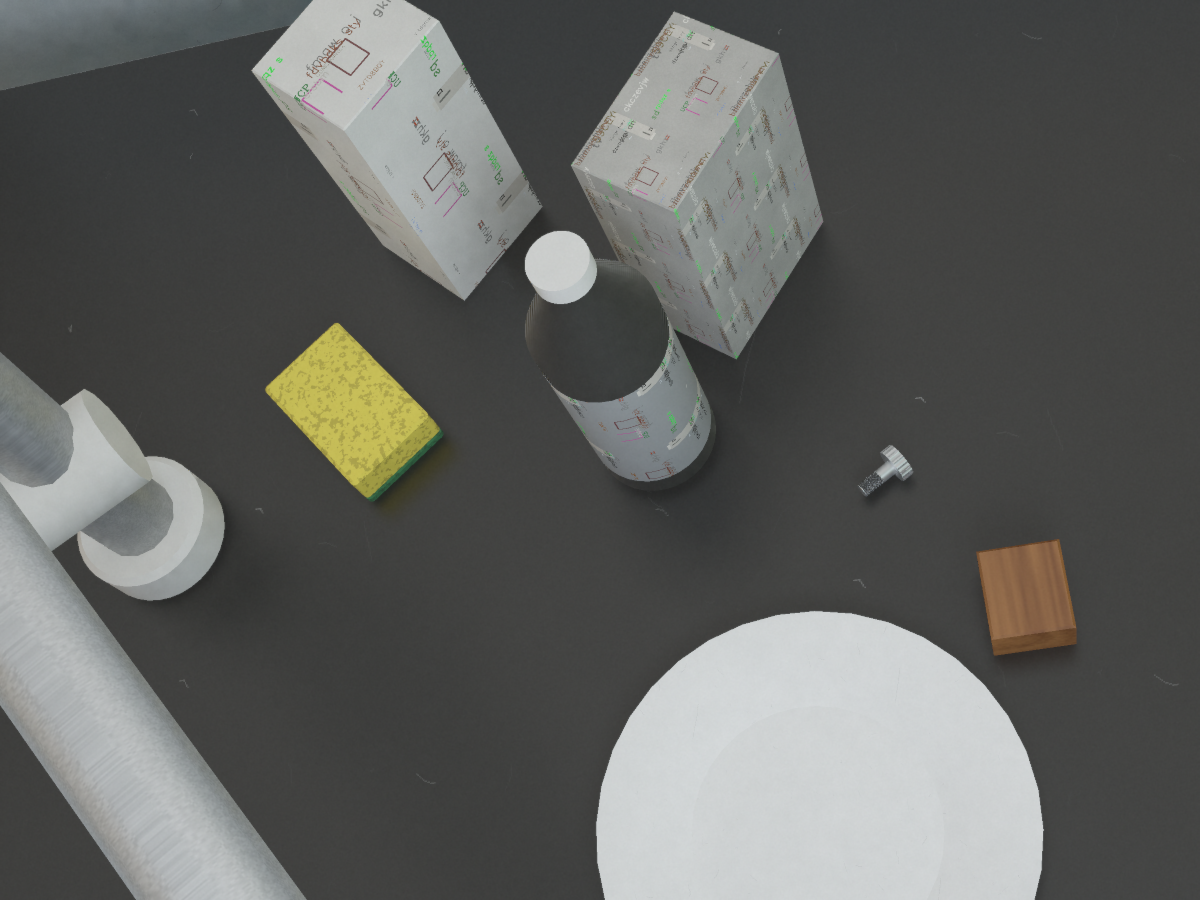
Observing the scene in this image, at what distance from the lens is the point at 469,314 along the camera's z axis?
102.4cm

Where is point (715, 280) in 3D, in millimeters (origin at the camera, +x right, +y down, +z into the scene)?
(59, -87, 897)

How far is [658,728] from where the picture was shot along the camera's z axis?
892 mm

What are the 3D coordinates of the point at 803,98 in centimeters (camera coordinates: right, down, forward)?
(11.9, -20.5, 102.2)

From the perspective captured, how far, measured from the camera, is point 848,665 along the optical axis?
34.72 inches

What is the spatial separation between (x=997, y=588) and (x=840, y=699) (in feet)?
0.317

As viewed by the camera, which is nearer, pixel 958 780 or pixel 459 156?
pixel 958 780

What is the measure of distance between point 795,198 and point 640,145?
13.3 cm

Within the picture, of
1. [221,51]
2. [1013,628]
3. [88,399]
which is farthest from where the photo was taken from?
[221,51]

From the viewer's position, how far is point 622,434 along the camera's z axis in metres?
0.880

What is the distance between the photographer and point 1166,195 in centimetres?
94.5

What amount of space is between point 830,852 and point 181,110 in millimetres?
629

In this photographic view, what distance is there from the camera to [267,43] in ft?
3.726

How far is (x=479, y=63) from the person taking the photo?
3.571 feet

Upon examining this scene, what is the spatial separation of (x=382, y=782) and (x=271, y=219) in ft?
1.195

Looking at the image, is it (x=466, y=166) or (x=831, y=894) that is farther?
(x=466, y=166)

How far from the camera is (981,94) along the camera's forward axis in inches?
39.16
